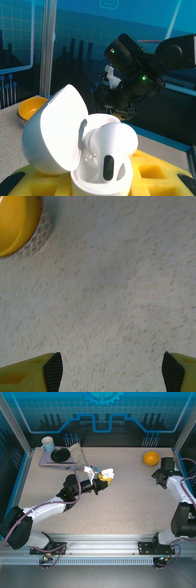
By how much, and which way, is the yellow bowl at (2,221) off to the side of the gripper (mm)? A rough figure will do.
149 mm left
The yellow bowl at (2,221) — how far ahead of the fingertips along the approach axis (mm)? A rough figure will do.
181 mm
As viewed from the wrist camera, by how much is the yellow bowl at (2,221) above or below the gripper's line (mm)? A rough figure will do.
68 mm up
